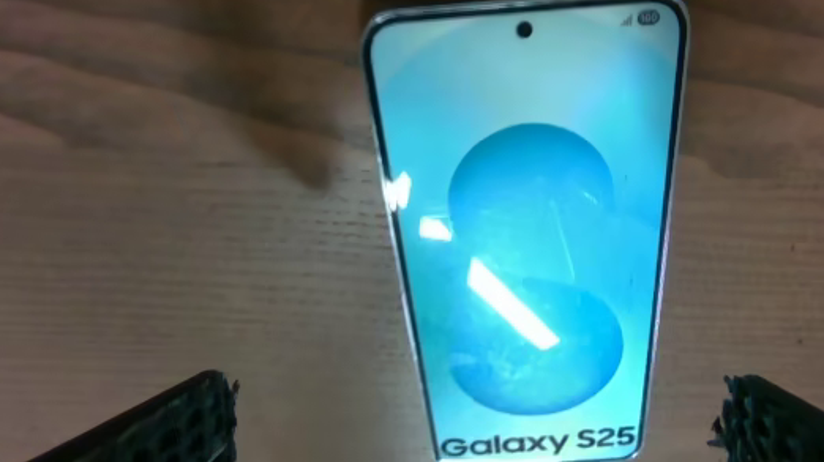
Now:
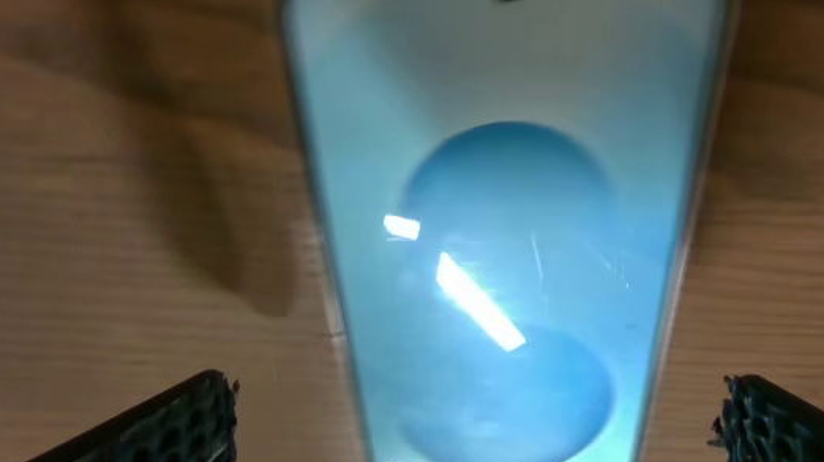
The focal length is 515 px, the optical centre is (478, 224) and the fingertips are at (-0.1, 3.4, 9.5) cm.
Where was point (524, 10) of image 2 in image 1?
[537, 42]
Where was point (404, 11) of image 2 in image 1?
[452, 48]
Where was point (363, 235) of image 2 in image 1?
[421, 215]
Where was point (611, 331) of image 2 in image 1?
[617, 286]
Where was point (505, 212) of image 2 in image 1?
[528, 191]
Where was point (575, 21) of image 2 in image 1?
[574, 48]
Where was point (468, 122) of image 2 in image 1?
[499, 124]
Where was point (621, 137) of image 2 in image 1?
[614, 131]
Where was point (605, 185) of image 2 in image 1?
[605, 167]
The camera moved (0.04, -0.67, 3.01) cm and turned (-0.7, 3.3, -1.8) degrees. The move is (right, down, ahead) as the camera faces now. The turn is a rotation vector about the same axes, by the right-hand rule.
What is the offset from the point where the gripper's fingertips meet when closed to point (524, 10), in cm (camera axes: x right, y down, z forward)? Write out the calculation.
Match in image 1: (537, 42)
Lens distortion: small
Corrected for the turn = (537, 42) rotated by (0.7, -3.3, 1.8) degrees = (513, 37)
Shift in y = 37 − 10 = 27 px
Pixels from centre = 37 − 224 = -187 px
Depth = (focal length × move down − pixels from centre × move ahead) / shift = (515 × (-0.67) − (-187) × 3.01) / 27 = (-345.05 − (-562.87)) / 27 = 217.82 / 27 = 8.1 cm
Right of the camera = (x − centre x) × depth / focal length = (524 − 478) × 8.1 / 515 = 0.7 cm
Down from the camera = (y − centre y) × depth / focal length = (10 − 224) × 8.1 / 515 = -3.4 cm
Offset = (right, down, depth) − fingertips = (0.7, -3.4, 8.1) − (-0.1, 3.4, 9.5) = (0.8, -6.8, -1.4) cm
Is that point where the fingertips would close? no
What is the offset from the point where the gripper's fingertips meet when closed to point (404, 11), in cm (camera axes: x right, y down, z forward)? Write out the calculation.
Match in image 1: (452, 48)
Lens distortion: small
Corrected for the turn = (452, 48) rotated by (0.7, -3.3, 1.8) degrees = (428, 39)
Shift in y = 39 − 11 = 28 px
Pixels from centre = 39 − 224 = -185 px
Depth = (focal length × move down − pixels from centre × move ahead) / shift = (515 × (-0.67) − (-185) × 3.01) / 28 = (-345.05 − (-556.85)) / 28 = 211.8 / 28 = 7.6 cm
Right of the camera = (x − centre x) × depth / focal length = (404 − 478) × 7.6 / 515 = -1.1 cm
Down from the camera = (y − centre y) × depth / focal length = (11 − 224) × 7.6 / 515 = -3.1 cm
Offset = (right, down, depth) − fingertips = (-1.1, -3.1, 7.6) − (-0.1, 3.4, 9.5) = (-1.0, -6.5, -1.9) cm
Is that point where the fingertips would close? no
